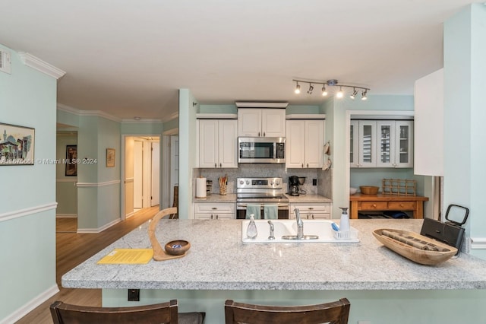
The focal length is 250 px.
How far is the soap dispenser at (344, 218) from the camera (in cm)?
174.6
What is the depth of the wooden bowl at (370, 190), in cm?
412.1
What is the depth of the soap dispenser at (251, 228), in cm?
176.4
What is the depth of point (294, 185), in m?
4.176
